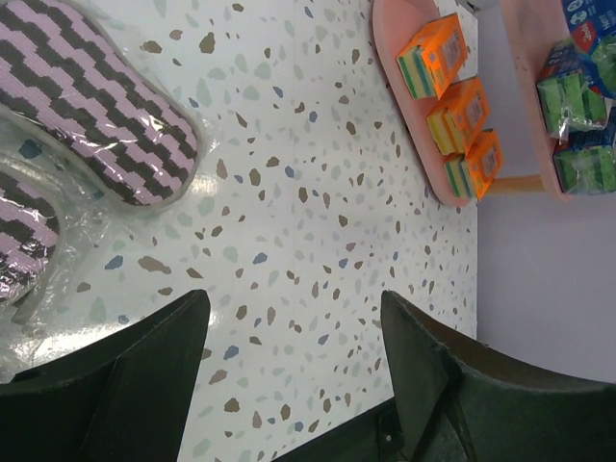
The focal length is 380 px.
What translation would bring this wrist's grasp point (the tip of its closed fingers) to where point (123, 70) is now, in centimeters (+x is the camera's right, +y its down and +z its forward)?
(-12.7, -14.0, 11.6)

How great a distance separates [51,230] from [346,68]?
1.332 feet

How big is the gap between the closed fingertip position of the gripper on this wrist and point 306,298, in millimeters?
318

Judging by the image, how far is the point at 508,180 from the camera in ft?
2.107

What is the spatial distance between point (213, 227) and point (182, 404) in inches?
10.67

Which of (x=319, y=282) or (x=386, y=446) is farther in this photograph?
(x=386, y=446)

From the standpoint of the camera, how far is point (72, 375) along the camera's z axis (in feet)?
0.226

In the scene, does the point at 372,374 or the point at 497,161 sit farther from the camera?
the point at 497,161

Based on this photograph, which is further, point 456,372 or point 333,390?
point 333,390

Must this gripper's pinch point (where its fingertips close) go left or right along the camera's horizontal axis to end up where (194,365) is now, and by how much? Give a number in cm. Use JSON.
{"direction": "left", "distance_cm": 3.4}

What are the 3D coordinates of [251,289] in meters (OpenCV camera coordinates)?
(-0.068, 0.060, 0.406)

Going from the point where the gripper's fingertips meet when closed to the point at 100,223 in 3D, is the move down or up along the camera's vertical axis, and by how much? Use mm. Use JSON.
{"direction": "up", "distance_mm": 33}

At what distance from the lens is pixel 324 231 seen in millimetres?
481

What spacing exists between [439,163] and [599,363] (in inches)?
18.60

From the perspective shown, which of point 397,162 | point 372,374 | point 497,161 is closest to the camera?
point 372,374

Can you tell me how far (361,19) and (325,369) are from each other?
0.482 m

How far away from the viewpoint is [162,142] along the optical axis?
11.09 inches

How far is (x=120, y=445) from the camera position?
0.079 metres

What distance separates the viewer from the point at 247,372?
40.4 centimetres

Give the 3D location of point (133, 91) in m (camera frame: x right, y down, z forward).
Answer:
(-0.130, -0.102, 0.267)

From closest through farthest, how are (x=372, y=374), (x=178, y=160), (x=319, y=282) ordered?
(x=178, y=160)
(x=319, y=282)
(x=372, y=374)

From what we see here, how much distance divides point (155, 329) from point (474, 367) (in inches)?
3.08

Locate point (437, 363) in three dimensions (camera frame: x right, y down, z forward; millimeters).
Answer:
(28, 29, 83)

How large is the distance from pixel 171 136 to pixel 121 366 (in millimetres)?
241

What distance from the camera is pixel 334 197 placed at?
1.614ft

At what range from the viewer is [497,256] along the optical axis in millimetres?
797

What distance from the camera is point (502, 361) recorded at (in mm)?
79
